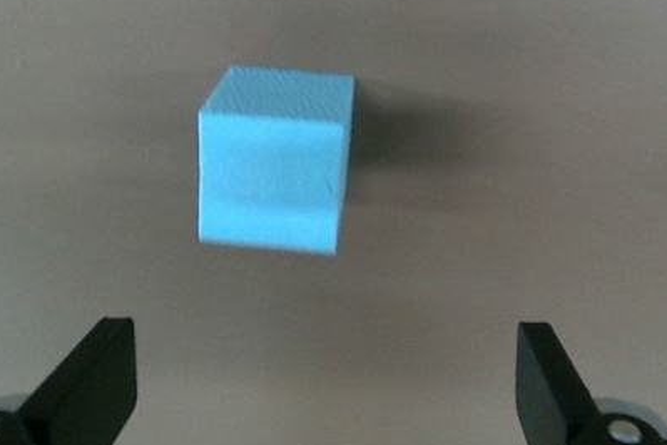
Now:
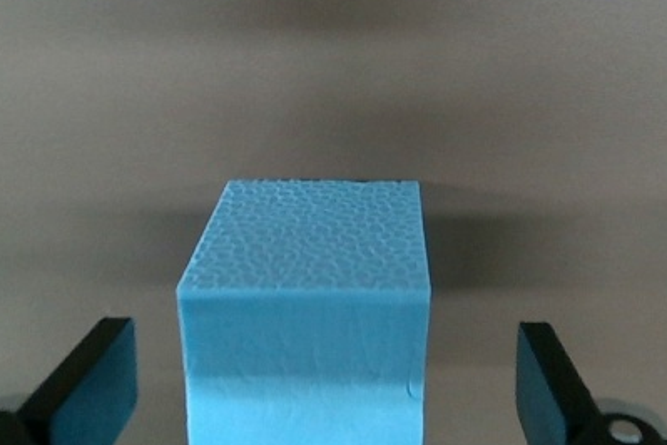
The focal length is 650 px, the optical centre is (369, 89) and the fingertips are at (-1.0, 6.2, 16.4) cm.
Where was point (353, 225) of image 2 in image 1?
[306, 93]
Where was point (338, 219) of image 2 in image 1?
[297, 90]
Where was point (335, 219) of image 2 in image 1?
[296, 89]
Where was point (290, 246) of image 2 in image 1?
[265, 99]
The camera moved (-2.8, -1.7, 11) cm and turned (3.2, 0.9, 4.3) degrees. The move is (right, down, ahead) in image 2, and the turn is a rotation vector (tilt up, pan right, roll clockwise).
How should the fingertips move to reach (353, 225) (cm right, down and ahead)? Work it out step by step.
In image 1: (306, 93)
Lens distortion: small
With the camera's turn undone = (306, 93) rotated by (-3.2, -0.9, -4.3) degrees = (297, 134)
Parallax in y = 134 - 225 = -91 px
Pixels from centre = 134 - 89 = 45 px
Depth = (focal length * move down - pixels from centre * move ahead) / parallax = (650 * (-1.7) - 45 * 11) / (-91) = (-1105 - 495) / (-91) = -1600 / (-91) = 17.6 cm
Right of the camera = (x - centre x) * depth / focal length = (353 - 369) * 17.6 / 650 = -0.4 cm
Down from the camera = (y - centre y) * depth / focal length = (225 - 89) * 17.6 / 650 = 3.7 cm
Offset = (right, down, depth) - fingertips = (-0.4, 3.7, 17.6) - (-1.0, 6.2, 16.4) = (0.6, -2.5, 1.2) cm
Between the fingers? no
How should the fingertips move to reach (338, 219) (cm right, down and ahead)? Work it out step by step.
In image 1: (297, 90)
Lens distortion: small
With the camera's turn undone = (297, 90) rotated by (-3.2, -0.9, -4.3) degrees = (288, 132)
Parallax in y = 132 - 219 = -87 px
Pixels from centre = 132 - 89 = 43 px
Depth = (focal length * move down - pixels from centre * move ahead) / parallax = (650 * (-1.7) - 43 * 11) / (-87) = (-1105 - 473) / (-87) = -1578 / (-87) = 18.1 cm
Right of the camera = (x - centre x) * depth / focal length = (338 - 369) * 18.1 / 650 = -0.9 cm
Down from the camera = (y - centre y) * depth / focal length = (219 - 89) * 18.1 / 650 = 3.6 cm
Offset = (right, down, depth) - fingertips = (-0.9, 3.6, 18.1) - (-1.0, 6.2, 16.4) = (0.1, -2.6, 1.7) cm
Between the fingers? no
